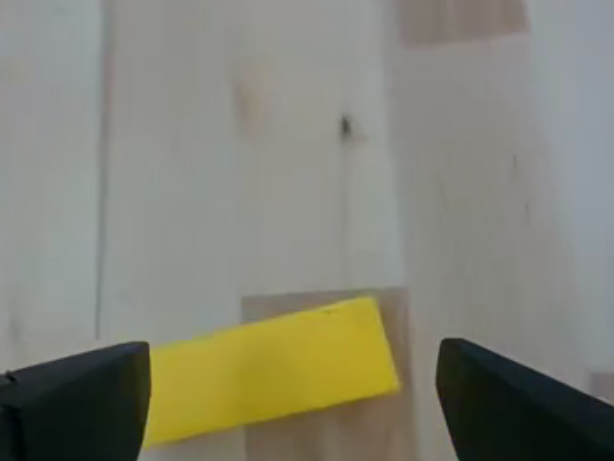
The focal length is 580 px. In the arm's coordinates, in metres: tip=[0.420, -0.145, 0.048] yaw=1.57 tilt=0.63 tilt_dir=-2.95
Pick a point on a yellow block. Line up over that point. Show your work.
Yellow block: at (271, 369)
Spot straight below the gripper: (302, 383)
Gap right in the image ~ -0.008 m
Gap up in the image ~ 0.004 m
Image right, in the arm's axes = (cos(yaw), sin(yaw)) = (cos(1.57), sin(1.57)) = (0.001, 1.000)
Image up, in the arm's axes = (-sin(yaw), cos(yaw)) = (-1.000, 0.001)
Move = gap right * image right + gap up * image up = -0.008 * (0.001, 1.000) + 0.004 * (-1.000, 0.001) = (-0.004, -0.008) m
Goal = tip + move = (0.420, -0.145) + (-0.004, -0.008) = (0.416, -0.153) m
Length of the move = sqrt((-0.004)**2 + (-0.008)**2) = 0.009 m
Lined up before moving (within 0.02 m)? 0.009 < 0.02, so yes
